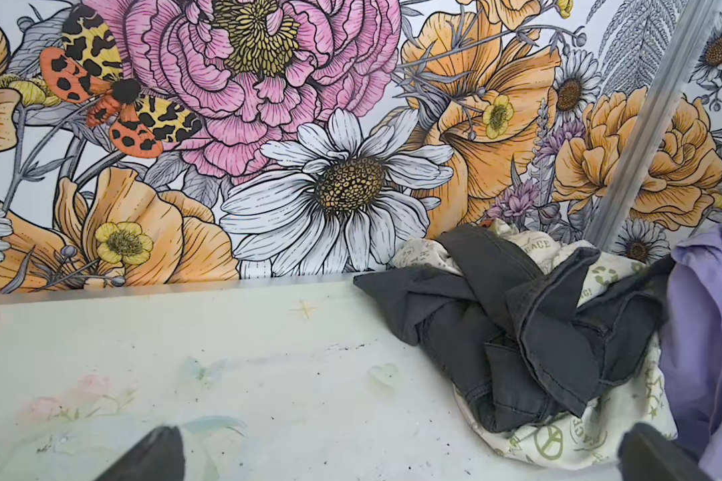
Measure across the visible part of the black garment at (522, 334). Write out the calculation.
True span ≈ 30.3 cm
Edge pixels: (383, 312), (643, 354)
Span in pixels = √((643 - 383)² + (354 - 312)²) = 263 px
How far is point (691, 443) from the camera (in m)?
0.47
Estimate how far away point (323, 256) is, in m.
0.68
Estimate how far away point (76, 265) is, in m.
0.53
